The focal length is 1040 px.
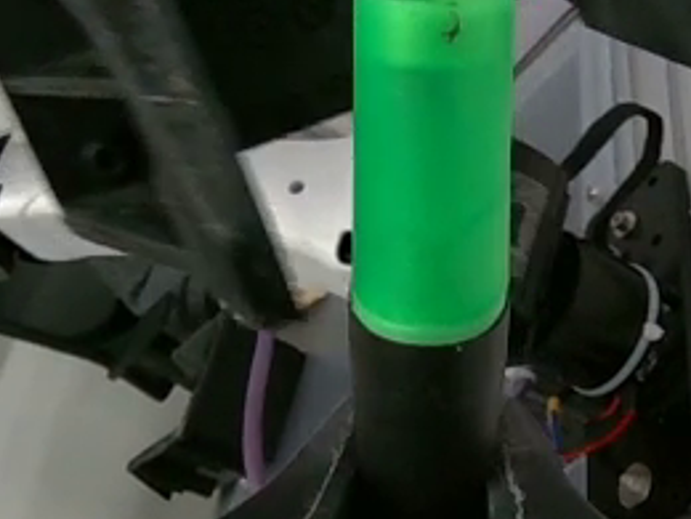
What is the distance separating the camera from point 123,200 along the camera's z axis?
0.168m

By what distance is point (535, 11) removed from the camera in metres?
0.728

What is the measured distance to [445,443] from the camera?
10.7 cm

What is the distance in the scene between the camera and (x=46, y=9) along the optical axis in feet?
0.541

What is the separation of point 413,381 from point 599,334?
0.354 m

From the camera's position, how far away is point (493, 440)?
111 mm

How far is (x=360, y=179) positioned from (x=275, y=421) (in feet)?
2.557

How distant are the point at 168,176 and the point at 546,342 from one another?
34.4 cm

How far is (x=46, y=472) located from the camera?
243.3 cm

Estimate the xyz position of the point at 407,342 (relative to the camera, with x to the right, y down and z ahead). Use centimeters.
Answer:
(0.6, 0.8, 10.3)

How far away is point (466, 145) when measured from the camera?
0.095 m

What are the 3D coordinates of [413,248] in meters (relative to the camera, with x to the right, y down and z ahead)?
(0.007, -0.001, 0.099)

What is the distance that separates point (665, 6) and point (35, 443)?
2.457 m

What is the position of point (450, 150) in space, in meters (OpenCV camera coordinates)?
(0.010, -0.010, 0.095)

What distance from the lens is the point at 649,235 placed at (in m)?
0.504

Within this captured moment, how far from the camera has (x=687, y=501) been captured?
0.401 meters
